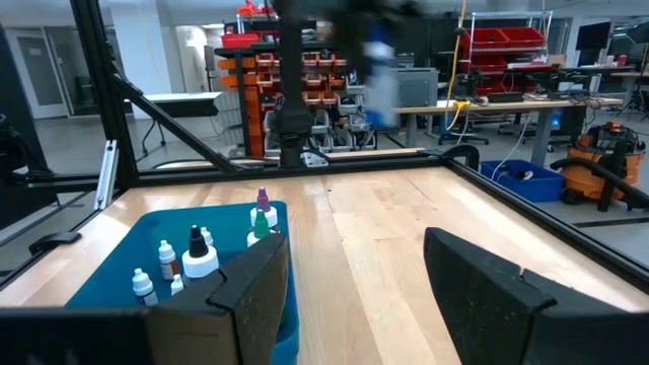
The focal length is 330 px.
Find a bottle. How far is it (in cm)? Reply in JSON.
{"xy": [143, 285], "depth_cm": 33.1}
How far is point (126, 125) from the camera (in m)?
0.687
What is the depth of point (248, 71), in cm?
253.8
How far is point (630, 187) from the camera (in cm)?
225.4
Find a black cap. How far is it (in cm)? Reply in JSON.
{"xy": [199, 251], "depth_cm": 26.2}
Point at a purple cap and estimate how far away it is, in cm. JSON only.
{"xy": [262, 197], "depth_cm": 33.8}
